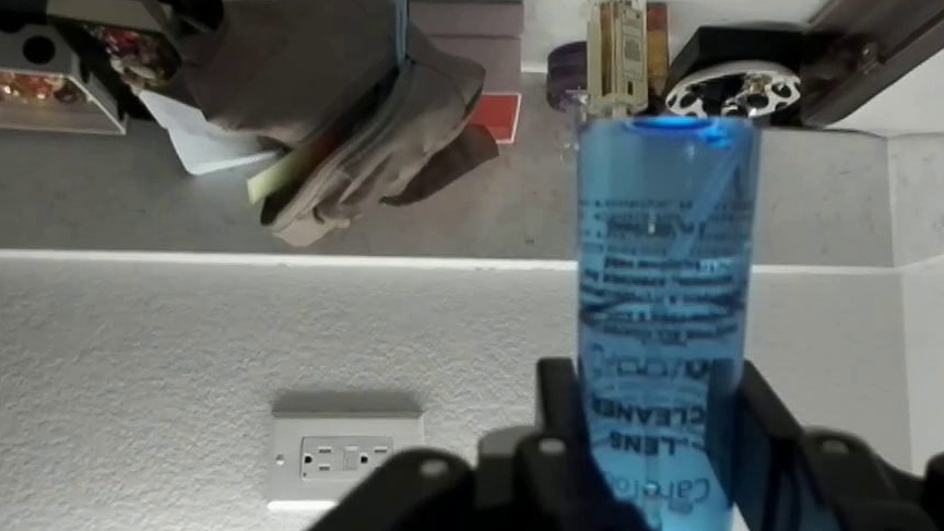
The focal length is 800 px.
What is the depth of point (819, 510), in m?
0.108
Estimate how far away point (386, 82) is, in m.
0.403
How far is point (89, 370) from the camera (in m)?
0.592
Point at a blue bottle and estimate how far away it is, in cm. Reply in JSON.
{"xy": [660, 290], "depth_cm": 13.7}
